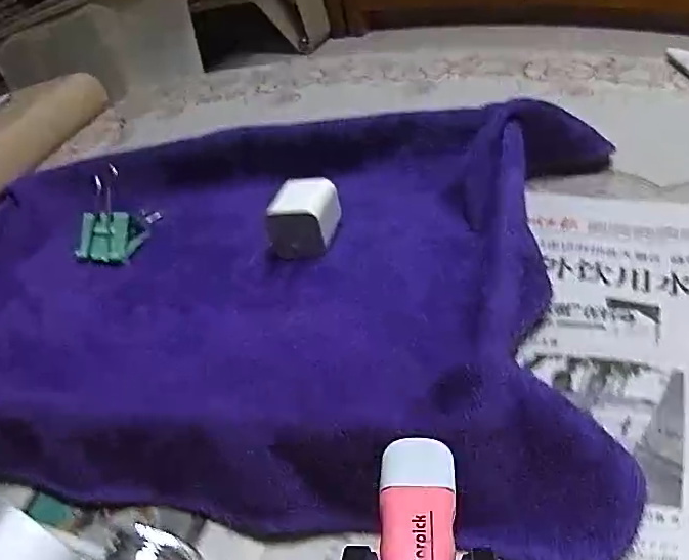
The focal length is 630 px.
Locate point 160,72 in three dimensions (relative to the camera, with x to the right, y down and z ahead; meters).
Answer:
(-0.502, -0.578, 1.609)

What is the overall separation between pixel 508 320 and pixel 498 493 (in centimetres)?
5.5

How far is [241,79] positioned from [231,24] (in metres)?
1.862

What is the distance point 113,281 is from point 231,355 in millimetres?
110

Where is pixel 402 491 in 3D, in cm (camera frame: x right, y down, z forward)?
(1.2, 4.3, 12.4)

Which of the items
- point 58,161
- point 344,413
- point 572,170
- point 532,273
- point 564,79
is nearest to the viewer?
point 344,413

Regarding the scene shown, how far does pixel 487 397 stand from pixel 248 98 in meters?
0.422

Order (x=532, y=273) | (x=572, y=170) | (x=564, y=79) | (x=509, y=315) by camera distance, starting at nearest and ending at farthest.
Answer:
(x=509, y=315) < (x=532, y=273) < (x=572, y=170) < (x=564, y=79)

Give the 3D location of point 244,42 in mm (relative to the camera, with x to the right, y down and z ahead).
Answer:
(-390, -911, 2267)

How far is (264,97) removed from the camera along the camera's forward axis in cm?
51.2

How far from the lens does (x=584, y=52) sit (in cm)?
47.7

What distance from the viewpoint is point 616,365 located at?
209 millimetres

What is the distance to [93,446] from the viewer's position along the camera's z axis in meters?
0.198

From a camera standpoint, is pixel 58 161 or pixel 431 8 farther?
pixel 431 8

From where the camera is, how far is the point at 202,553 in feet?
0.611

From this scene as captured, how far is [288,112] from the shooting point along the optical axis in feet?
1.545

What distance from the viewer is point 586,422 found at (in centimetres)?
16.4

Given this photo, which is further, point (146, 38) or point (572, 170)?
point (146, 38)

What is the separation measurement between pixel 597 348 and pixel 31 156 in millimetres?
527

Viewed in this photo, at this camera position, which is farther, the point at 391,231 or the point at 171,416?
the point at 391,231

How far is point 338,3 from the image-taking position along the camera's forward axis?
2052 millimetres

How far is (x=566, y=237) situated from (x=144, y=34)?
4.957 ft

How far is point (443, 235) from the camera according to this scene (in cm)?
28.4
